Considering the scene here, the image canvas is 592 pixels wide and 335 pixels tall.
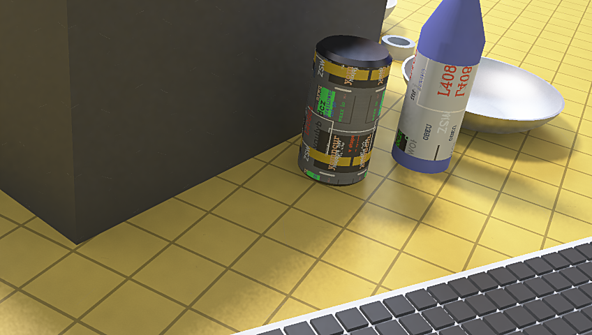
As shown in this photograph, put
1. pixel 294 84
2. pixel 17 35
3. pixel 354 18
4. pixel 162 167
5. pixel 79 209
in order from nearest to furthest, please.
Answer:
pixel 17 35 < pixel 79 209 < pixel 162 167 < pixel 294 84 < pixel 354 18

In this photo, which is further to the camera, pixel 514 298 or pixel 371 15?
pixel 371 15

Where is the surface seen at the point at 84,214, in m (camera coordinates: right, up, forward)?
(-0.151, -0.034, 0.470)

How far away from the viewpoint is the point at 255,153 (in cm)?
62.1

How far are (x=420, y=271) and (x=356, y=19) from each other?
28.4cm

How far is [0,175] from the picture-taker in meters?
0.51

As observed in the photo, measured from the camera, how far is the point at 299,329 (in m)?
0.41

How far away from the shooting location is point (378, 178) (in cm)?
61.8

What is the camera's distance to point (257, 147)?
2.031 ft

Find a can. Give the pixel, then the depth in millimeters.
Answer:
(343,109), 551 millimeters

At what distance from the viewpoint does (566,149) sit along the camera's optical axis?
727 millimetres

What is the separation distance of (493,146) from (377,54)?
22.7 cm

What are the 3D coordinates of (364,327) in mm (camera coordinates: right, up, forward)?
(44, -103, 425)

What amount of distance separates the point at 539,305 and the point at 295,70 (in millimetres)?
297

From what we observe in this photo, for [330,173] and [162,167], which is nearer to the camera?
[162,167]

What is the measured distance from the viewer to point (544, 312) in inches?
18.03

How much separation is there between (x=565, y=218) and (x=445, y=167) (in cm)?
11.9

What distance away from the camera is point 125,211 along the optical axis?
0.50 meters
